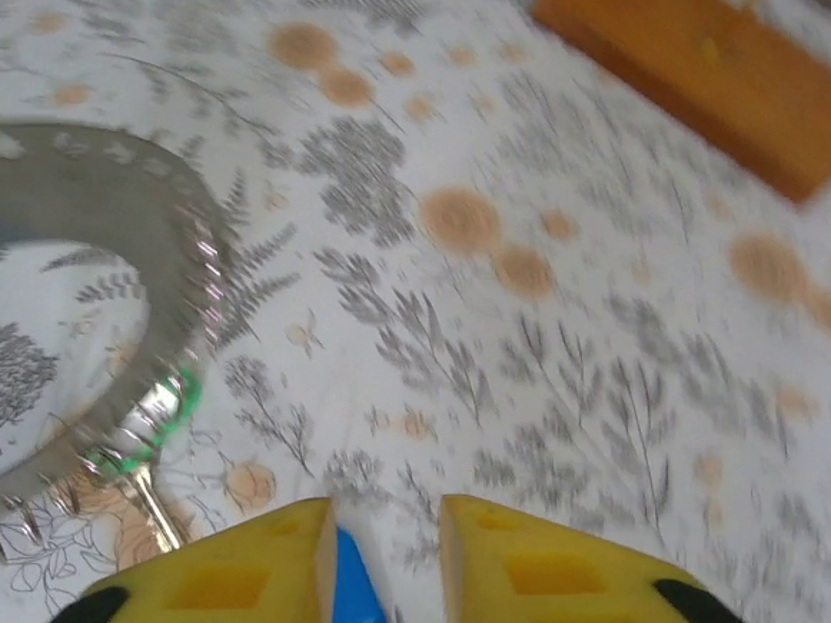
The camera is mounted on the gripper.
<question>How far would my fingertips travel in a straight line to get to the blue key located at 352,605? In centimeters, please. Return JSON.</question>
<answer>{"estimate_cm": 11.7}</answer>
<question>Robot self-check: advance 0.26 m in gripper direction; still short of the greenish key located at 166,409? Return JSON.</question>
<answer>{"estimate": false}</answer>
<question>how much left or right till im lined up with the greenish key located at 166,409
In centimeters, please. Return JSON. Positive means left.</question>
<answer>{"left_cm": 8.6}</answer>
